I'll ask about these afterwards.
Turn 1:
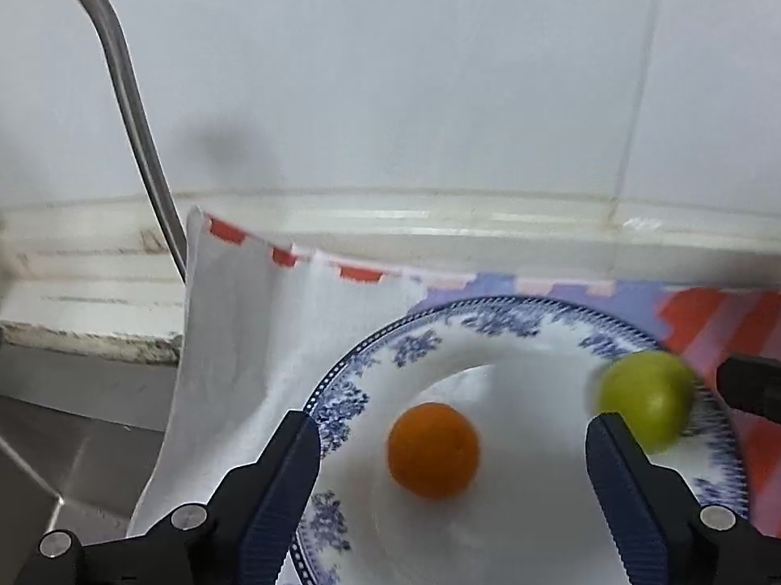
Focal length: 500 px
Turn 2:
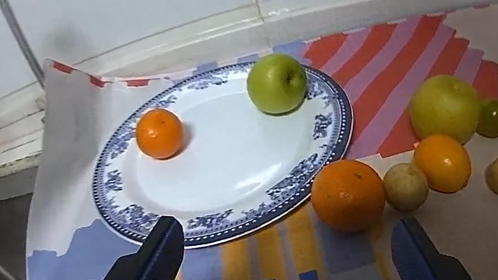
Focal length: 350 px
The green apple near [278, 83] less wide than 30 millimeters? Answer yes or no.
no
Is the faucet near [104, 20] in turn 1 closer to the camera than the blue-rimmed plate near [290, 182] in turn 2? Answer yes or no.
yes
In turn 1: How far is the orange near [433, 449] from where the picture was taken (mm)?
193 millimeters
